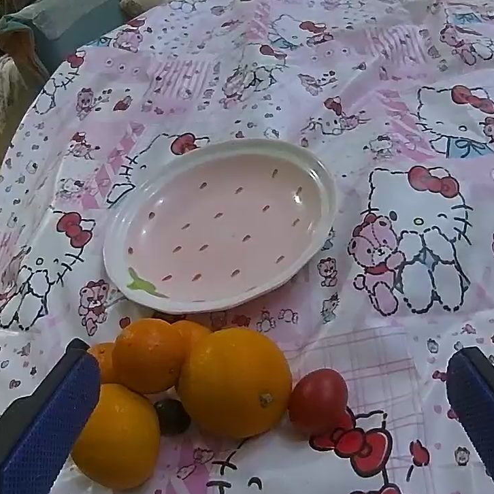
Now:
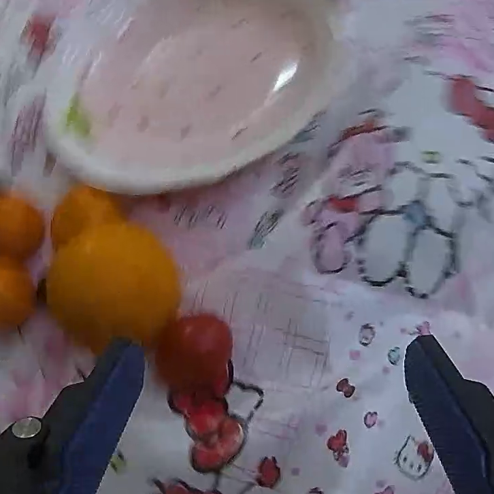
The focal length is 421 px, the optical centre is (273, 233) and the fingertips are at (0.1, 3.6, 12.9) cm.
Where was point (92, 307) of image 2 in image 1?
[236, 389]
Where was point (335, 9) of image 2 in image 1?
[312, 154]
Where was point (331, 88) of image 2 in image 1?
[333, 207]
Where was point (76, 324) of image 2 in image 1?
[223, 409]
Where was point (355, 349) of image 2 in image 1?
[430, 357]
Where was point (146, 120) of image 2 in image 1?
[197, 272]
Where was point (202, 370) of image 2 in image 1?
[331, 416]
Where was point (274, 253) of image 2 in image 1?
[346, 317]
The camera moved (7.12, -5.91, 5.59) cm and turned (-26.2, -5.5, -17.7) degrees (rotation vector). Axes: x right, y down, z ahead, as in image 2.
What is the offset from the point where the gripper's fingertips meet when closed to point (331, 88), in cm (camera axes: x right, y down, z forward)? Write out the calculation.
Same point in image 1: (333, 207)
Lens distortion: small
With the camera's turn undone = (333, 207) rotated by (26.2, 5.5, 17.7) degrees = (425, 25)
Shift in x = 425 - 331 = 94 px
Pixels from centre = 425 - 273 = 152 px
Depth = (focal length * move right - pixels from centre * move ahead) / shift = (421 * 7.12 - 152 * 5.59) / 94 = (2997.52 - 849.68) / 94 = 2147.84 / 94 = 22.8 cm
Right of the camera ~ 3.3 cm
Down from the camera ~ -8.3 cm
Offset = (right, down, depth) - fingertips = (3.3, -8.3, 22.8) - (0.1, 3.6, 12.9) = (3.2, -11.9, 9.9) cm
Is that point where the fingertips would close? no
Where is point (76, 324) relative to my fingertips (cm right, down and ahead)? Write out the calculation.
Same point in image 1: (223, 409)
Lens distortion: too large to triangulate
Estimated depth ~ 17.0 cm
Right of the camera ~ -8.8 cm
Down from the camera ~ 4.1 cm
Offset = (right, down, depth) - fingertips = (-8.8, 4.1, 17.0) - (0.1, 3.6, 12.9) = (-8.9, 0.5, 4.1) cm
Is that point where the fingertips would close? no
